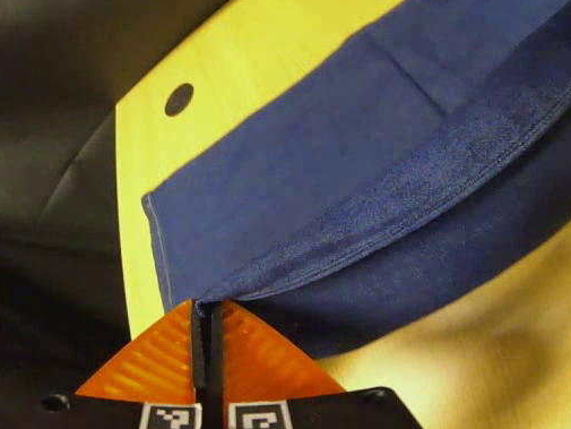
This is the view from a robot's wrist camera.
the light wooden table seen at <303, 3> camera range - 15 inches
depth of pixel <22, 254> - 24 inches
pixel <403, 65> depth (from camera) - 10 inches
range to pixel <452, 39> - 9 inches
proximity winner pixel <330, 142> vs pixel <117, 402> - Pixel <117, 402>
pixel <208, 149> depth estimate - 14 inches
